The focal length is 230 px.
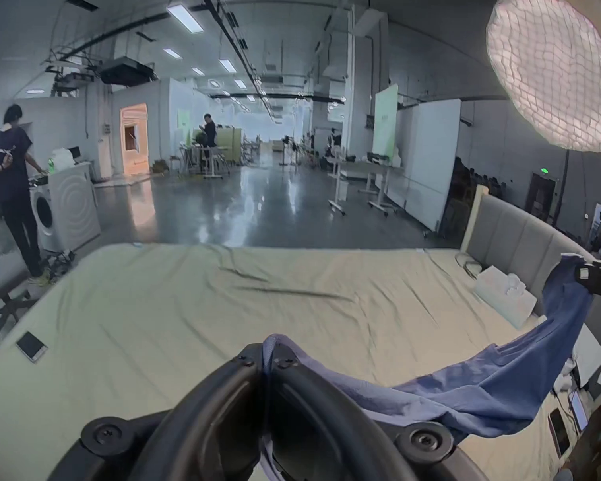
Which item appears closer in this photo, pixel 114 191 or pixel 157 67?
pixel 114 191

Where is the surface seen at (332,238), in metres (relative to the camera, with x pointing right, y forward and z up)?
(0.339, 2.350, 0.017)

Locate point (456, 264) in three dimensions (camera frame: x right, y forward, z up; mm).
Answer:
(789, 965, -112)

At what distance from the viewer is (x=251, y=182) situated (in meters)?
4.672

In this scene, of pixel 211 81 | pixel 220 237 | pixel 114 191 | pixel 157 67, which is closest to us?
pixel 220 237

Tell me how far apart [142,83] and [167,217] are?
5.731m

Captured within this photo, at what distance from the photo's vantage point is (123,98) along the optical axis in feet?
14.920

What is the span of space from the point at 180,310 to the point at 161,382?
233 millimetres

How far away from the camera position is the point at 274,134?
633.0 cm

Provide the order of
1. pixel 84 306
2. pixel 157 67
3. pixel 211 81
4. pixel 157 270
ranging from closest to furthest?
pixel 84 306 → pixel 157 270 → pixel 157 67 → pixel 211 81

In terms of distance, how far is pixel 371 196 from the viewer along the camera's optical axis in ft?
14.399

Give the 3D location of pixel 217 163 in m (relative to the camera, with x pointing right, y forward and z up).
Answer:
(-2.139, 5.427, 2.046)

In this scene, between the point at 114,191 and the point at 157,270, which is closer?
the point at 157,270

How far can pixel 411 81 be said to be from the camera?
5131mm

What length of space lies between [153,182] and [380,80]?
630.0 centimetres

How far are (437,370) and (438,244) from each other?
251.4cm

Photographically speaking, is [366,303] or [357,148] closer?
[366,303]

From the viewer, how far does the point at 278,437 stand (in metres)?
0.076

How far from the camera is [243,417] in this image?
65mm

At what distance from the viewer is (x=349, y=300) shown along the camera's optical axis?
68.2 cm

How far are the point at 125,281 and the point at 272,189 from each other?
12.092 feet

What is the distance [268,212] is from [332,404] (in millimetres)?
2995

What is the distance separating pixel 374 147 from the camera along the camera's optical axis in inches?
163.77
